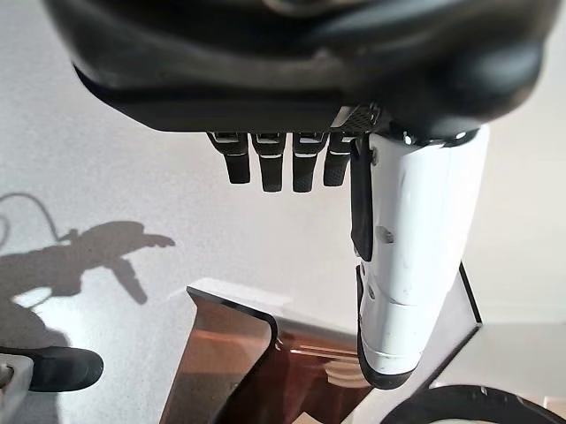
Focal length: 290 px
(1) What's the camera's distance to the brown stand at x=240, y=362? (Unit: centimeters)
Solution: Its depth is about 68 cm.
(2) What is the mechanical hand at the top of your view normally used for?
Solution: Grasping and holding things
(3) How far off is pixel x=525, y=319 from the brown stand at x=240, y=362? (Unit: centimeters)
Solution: Around 140 cm, point to point.
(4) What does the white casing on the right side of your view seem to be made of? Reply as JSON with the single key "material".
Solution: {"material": "plastic"}
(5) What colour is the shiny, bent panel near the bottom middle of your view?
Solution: Reddish brown
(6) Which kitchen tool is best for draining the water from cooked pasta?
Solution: A colander
